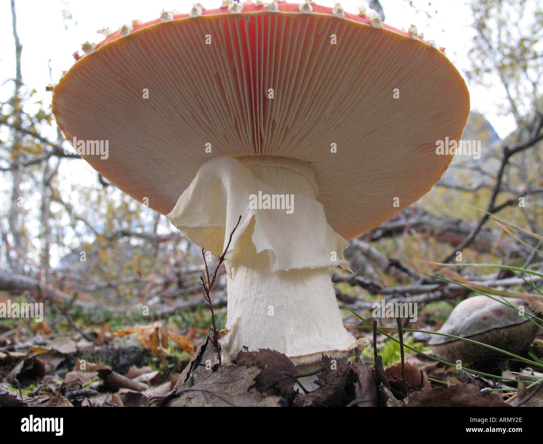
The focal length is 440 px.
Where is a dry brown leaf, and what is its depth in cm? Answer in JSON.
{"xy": [455, 397], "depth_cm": 16.8}
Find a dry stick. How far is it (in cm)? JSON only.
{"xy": [208, 288], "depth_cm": 22.2}
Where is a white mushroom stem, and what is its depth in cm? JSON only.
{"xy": [269, 255], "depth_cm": 22.6}
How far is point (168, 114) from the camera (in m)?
0.218
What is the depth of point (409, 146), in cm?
24.6
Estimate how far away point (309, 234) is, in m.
0.240
